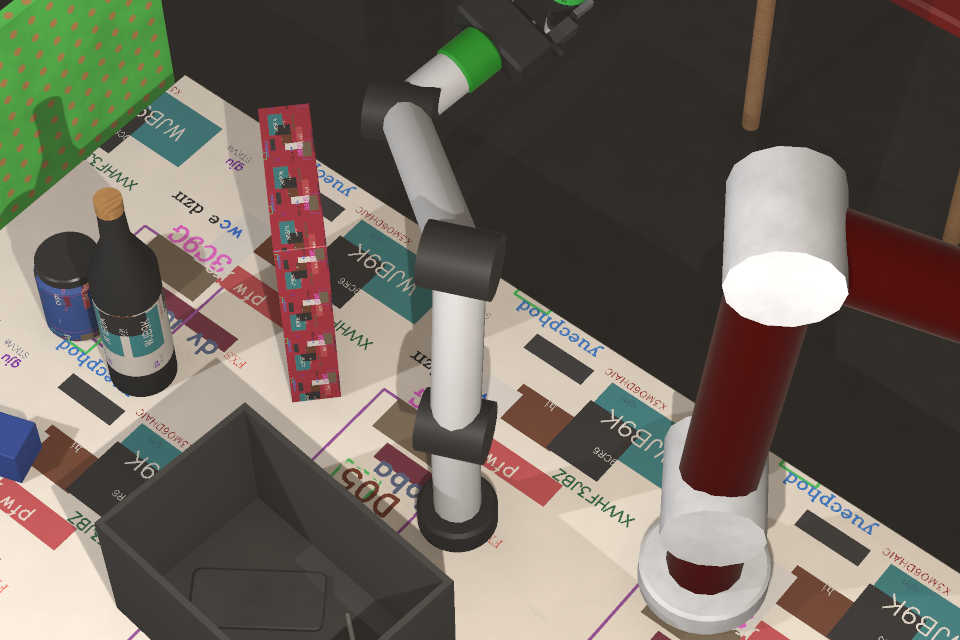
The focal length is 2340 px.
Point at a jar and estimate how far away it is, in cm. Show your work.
Location: (66, 285)
Edges: (63, 232), (68, 340)
Size in pixels = sqrt((68 - 63)^2 + (340 - 232)^2) = 108 px
Real size ≈ 12.6 cm
Distance = focal length * real size / size in pixels = 2340 * 12.6 / 108 = 273.0 cm
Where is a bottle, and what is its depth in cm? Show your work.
Location: (129, 303)
Edges: (92, 298), (161, 285)
Size in pixels = sqrt((161 - 92)^2 + (298 - 285)^2) = 70 px
Real size ≈ 7.3 cm
Distance = focal length * real size / size in pixels = 2340 * 7.3 / 70 = 244.0 cm
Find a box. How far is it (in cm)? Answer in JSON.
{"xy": [300, 251], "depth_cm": 237.8}
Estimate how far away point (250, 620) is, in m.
2.42
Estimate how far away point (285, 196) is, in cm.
241.5
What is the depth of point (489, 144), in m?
3.76
